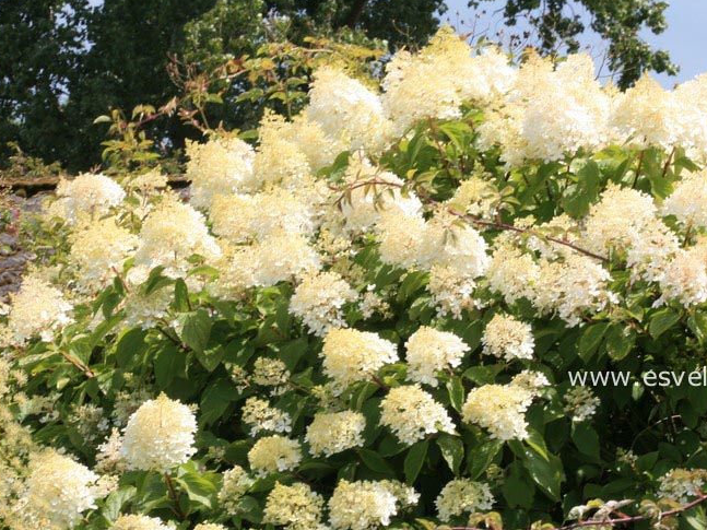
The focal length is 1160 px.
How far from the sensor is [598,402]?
3271 mm

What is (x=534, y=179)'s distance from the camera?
151 inches

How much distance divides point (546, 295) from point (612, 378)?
33cm

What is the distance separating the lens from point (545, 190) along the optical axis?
3.83 m

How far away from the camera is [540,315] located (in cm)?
339

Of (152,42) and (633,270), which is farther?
(152,42)

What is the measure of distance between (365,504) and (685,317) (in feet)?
3.36

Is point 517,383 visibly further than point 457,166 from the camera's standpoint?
No

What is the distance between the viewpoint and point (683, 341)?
10.9ft

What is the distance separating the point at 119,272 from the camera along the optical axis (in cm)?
382

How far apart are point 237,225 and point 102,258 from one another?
0.45 meters

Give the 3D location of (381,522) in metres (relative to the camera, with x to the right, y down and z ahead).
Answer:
(0.08, 0.69, 3.07)

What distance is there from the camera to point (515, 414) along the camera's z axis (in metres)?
3.05

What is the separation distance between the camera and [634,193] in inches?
132

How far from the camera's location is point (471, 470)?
124 inches

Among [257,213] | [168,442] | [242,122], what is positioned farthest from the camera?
[242,122]

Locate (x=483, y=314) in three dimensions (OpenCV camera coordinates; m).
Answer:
(0.38, 0.15, 3.42)

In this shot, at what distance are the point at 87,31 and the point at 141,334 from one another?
16.1 meters

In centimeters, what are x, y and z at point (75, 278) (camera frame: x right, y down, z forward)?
(-110, 5, 472)

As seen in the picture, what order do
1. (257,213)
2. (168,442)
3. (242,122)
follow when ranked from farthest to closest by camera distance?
1. (242,122)
2. (257,213)
3. (168,442)

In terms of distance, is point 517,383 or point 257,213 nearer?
point 517,383

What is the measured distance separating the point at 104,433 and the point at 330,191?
3.61 feet

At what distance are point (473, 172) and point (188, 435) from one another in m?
1.44
